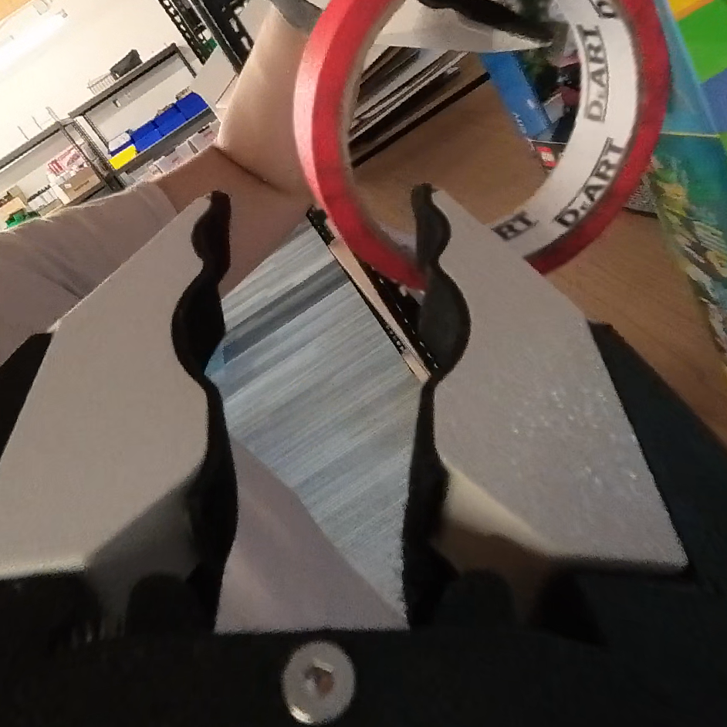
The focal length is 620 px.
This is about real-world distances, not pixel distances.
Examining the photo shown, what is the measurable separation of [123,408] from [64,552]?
0.063ft

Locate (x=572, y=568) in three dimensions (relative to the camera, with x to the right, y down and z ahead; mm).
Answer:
(21, 20, 69)

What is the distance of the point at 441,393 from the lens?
0.274 ft

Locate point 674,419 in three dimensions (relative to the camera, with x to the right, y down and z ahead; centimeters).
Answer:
(3.9, 0.6, 8.3)

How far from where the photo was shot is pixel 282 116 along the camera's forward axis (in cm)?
40.6

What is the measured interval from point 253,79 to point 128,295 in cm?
35.2

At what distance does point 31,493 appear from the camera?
0.234 ft

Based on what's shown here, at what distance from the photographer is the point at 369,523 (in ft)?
7.108

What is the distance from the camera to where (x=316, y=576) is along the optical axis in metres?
0.361

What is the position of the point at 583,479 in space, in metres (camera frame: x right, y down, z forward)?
(0.025, 0.012, 0.076)

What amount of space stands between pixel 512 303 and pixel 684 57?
0.319ft

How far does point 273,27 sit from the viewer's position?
0.358 m

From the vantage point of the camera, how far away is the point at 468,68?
3.561 feet

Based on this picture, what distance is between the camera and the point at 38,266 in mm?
371

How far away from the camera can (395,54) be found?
3.355 feet
